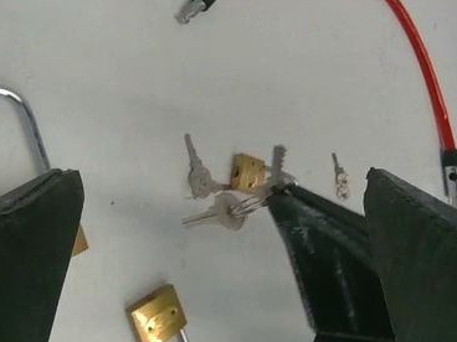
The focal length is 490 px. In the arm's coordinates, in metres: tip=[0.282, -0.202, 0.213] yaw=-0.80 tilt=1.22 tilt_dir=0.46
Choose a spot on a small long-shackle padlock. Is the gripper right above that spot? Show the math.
Small long-shackle padlock: pixel (3, 92)
Going straight down, the gripper lands at: (15, 204)
Offset right in the picture ≈ -0.016 m
Offset up in the picture ≈ 0.067 m
Picture right, in the arm's axes = (cos(yaw), sin(yaw)) = (cos(-0.80), sin(-0.80)) = (0.697, -0.717)
Picture up, in the arm's axes = (-sin(yaw), cos(yaw)) = (0.717, 0.697)
Move = offset right × picture right + offset up × picture up = -0.016 × (0.697, -0.717) + 0.067 × (0.717, 0.697) = (0.037, 0.058) m
Goal = tip + move = (0.282, -0.202) + (0.037, 0.058) = (0.319, -0.144) m
Distance to move = √(0.037² + 0.058²) = 0.069 m
Lined up (within 0.02 m)? 0.069 ≥ 0.02, so no
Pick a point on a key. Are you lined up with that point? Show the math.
Key: pixel (221, 212)
Going straight down, the gripper lands at: (15, 204)
Offset right in the picture ≈ 0.158 m
Offset up in the picture ≈ 0.001 m
Picture right, in the arm's axes = (cos(yaw), sin(yaw)) = (cos(-0.80), sin(-0.80)) = (0.697, -0.717)
Picture up, in the arm's axes = (-sin(yaw), cos(yaw)) = (0.717, 0.697)
Move = offset right × picture right + offset up × picture up = 0.158 × (0.697, -0.717) + 0.001 × (0.717, 0.697) = (0.111, -0.113) m
Goal = tip + move = (0.282, -0.202) + (0.111, -0.113) = (0.393, -0.315) m
Distance to move = √(0.111² + (-0.113)²) = 0.158 m
Lined up (within 0.02 m)? 0.158 ≥ 0.02, so no
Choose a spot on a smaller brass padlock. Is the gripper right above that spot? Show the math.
Smaller brass padlock: pixel (158, 317)
Going straight down, the gripper lands at: (15, 204)
Offset right in the picture ≈ 0.098 m
Offset up in the picture ≈ -0.073 m
Picture right, in the arm's axes = (cos(yaw), sin(yaw)) = (cos(-0.80), sin(-0.80)) = (0.697, -0.717)
Picture up, in the arm's axes = (-sin(yaw), cos(yaw)) = (0.717, 0.697)
Move = offset right × picture right + offset up × picture up = 0.098 × (0.697, -0.717) + (-0.073) × (0.717, 0.697) = (0.016, -0.121) m
Goal = tip + move = (0.282, -0.202) + (0.016, -0.121) = (0.298, -0.323) m
Distance to move = √(0.016² + (-0.121)²) = 0.122 m
Lined up (within 0.02 m)? 0.122 ≥ 0.02, so no
